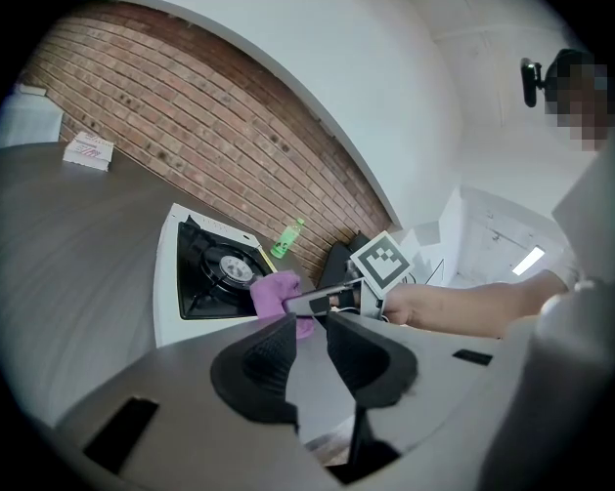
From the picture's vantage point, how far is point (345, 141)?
649 millimetres

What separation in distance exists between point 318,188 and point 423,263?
5.447ft

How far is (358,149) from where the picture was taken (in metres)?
0.655

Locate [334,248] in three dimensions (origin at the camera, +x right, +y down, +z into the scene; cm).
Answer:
(17.8, 1.9, 95.2)

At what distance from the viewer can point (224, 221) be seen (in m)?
0.622

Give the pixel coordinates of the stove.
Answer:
[168, 287]

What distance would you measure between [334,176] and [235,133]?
578 mm

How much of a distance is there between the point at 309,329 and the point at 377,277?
13.0 centimetres

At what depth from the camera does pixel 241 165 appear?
0.609 meters

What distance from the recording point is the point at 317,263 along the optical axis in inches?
42.66

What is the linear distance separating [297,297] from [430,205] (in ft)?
4.565

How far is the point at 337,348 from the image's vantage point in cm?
9.5

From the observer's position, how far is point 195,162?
1.688 ft

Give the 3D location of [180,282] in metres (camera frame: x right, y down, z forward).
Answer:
(-0.160, 0.048, 0.151)

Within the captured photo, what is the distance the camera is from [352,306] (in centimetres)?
18.5

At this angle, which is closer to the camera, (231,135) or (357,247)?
(231,135)

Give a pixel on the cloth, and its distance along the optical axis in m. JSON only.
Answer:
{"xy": [275, 287], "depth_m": 0.223}

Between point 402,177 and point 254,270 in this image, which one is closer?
point 254,270

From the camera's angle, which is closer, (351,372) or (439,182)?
(351,372)
